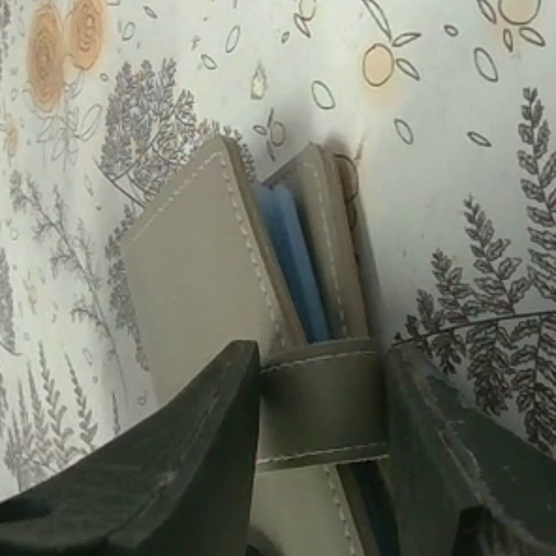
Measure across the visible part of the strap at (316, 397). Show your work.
Physical size ~ 2.1 cm
Edge pixels: (312, 344), (323, 462)
Apparent size = sqrt((323 - 312)**2 + (462 - 344)**2) = 119 px
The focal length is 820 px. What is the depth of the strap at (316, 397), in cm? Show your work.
Distance = focal length * physical size / apparent size = 820 * 2.1 / 119 = 14.5 cm
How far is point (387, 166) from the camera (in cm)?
15.2
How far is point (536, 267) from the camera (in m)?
0.127
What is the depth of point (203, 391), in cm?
11.5
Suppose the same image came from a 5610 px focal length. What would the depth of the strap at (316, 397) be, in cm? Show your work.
Distance = focal length * physical size / apparent size = 5610 * 2.1 / 119 = 99.0 cm
